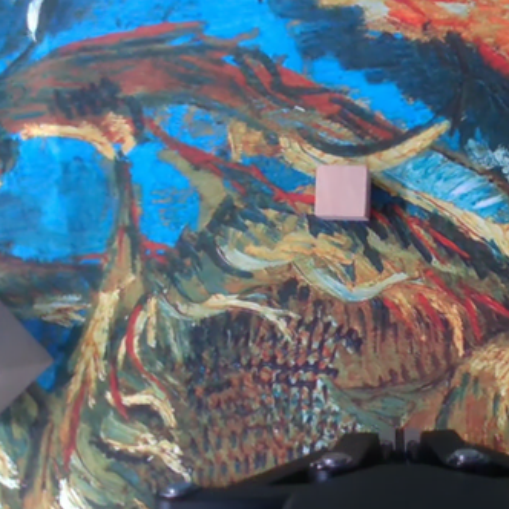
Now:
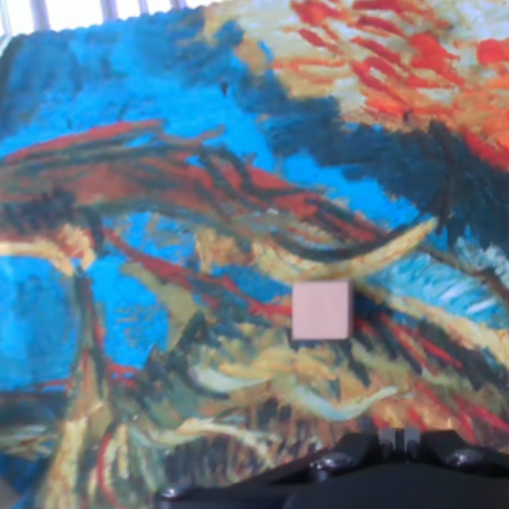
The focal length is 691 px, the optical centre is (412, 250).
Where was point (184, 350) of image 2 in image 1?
[213, 231]
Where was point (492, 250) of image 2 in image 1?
[500, 152]
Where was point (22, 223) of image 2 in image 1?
[70, 108]
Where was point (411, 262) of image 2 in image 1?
[425, 160]
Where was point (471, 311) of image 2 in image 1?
[478, 207]
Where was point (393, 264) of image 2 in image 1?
[408, 161]
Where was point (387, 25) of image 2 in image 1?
out of view
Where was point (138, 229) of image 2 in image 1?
[176, 119]
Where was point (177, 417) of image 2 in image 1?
[204, 292]
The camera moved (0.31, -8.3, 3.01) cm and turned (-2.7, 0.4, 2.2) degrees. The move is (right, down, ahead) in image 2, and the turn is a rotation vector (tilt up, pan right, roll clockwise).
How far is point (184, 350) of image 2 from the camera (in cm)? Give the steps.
In image 1: (213, 231)
Lens distortion: small
Without the rotation = (213, 231) rotated by (2.7, -0.4, -2.2) degrees = (206, 206)
Parallax in y = 206 - 350 = -144 px
Pixels from centre = 206 - 250 = -44 px
Depth = (focal length * move down - pixels from centre * move ahead) / parallax = (691 * (-8.3) - (-44) * 3.01) / (-144) = (-5735.3 - (-132.44)) / (-144) = -5602.86 / (-144) = 38.9 cm
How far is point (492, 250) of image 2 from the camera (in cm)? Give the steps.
In image 1: (500, 152)
Lens distortion: small
Without the rotation = (500, 152) rotated by (2.7, -0.4, -2.2) degrees = (491, 115)
Parallax in y = 115 - 250 = -135 px
Pixels from centre = 115 - 250 = -135 px
Depth = (focal length * move down - pixels from centre * move ahead) / parallax = (691 * (-8.3) - (-135) * 3.01) / (-135) = (-5735.3 - (-406.35)) / (-135) = -5328.95 / (-135) = 39.5 cm
